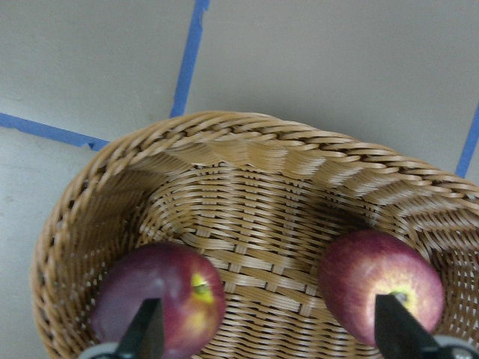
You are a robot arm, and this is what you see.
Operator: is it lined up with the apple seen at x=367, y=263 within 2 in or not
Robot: no
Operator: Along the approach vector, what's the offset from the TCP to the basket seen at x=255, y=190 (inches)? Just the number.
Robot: 4.2
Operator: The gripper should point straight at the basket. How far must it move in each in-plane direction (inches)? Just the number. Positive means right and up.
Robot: 0.0, 1.5
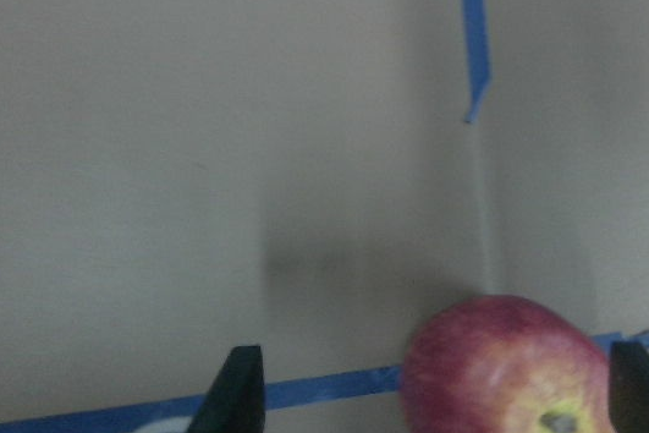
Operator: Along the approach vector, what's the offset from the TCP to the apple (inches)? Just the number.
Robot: 0.6
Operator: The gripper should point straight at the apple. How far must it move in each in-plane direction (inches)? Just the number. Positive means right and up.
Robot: 0.9, -0.5
